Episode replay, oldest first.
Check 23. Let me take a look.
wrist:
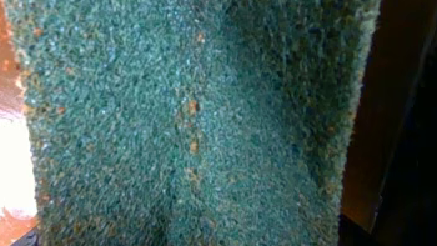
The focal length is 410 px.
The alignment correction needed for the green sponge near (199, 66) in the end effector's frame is 0.0in to the right and 1.7in up.
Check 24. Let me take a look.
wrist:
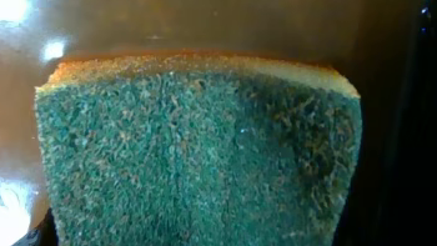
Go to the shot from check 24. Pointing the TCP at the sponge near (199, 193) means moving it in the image up.
